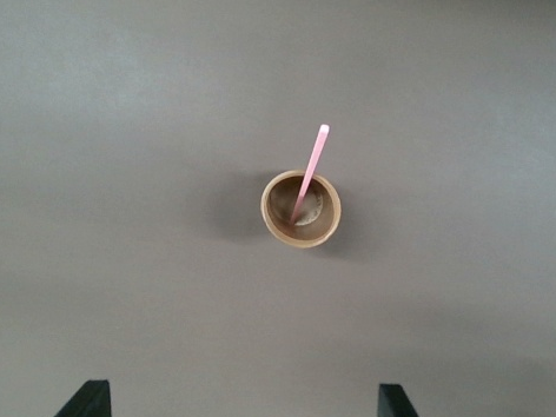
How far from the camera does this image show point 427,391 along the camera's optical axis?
61.5 centimetres

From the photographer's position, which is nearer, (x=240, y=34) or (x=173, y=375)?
(x=240, y=34)

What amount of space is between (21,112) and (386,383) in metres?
0.60

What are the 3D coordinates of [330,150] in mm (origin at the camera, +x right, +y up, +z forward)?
(67, 74, 587)

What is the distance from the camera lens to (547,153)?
58.1cm

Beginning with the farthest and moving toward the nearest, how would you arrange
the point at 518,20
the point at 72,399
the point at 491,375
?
the point at 491,375
the point at 518,20
the point at 72,399

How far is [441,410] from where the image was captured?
0.62m

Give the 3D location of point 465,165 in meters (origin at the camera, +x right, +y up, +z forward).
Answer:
(0.241, 0.055, 0.585)

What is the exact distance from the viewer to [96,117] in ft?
1.94

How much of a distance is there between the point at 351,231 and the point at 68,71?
1.368 feet

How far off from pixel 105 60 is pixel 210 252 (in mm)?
278

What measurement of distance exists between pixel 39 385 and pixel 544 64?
0.80 meters

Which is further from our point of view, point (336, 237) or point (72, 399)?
point (336, 237)

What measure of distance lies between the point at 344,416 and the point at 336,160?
35.3 cm

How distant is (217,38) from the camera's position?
577mm

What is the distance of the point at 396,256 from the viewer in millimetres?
598

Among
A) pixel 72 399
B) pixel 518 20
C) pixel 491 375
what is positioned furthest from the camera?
pixel 491 375

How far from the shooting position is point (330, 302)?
0.61 meters

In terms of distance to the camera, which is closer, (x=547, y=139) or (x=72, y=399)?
(x=72, y=399)

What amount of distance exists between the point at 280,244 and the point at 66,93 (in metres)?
0.34

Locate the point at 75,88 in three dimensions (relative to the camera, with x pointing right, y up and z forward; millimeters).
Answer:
(-259, 153, 588)

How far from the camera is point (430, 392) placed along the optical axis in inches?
24.22

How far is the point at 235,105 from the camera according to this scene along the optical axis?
585mm
